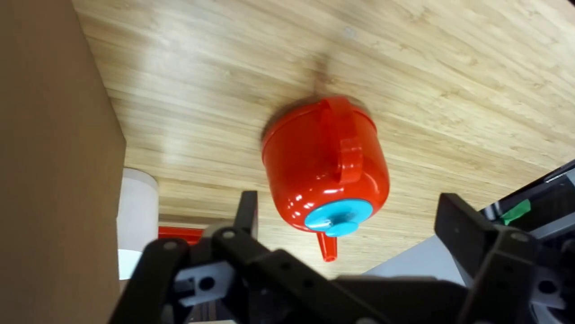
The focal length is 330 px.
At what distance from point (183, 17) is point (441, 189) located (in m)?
0.405

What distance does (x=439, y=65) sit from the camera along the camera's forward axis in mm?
269

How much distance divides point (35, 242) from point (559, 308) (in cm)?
18.8

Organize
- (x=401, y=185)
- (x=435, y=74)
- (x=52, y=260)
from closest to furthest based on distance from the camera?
(x=52, y=260), (x=435, y=74), (x=401, y=185)

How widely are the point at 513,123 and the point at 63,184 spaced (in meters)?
0.406

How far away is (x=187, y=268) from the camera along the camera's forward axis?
106 millimetres

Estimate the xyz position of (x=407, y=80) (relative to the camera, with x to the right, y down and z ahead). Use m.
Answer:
(0.101, -0.070, 0.278)

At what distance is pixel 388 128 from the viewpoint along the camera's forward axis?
1.079 feet

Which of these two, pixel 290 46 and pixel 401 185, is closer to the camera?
pixel 290 46

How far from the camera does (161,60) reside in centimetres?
22.3

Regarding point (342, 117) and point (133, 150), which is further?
point (133, 150)

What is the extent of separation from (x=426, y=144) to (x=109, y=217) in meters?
0.312

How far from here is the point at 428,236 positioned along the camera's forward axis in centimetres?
61.5

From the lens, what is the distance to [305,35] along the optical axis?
22.6cm

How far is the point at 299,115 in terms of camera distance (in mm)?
274

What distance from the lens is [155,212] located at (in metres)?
0.313

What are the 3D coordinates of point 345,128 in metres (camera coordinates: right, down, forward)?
(0.038, -0.023, 0.216)
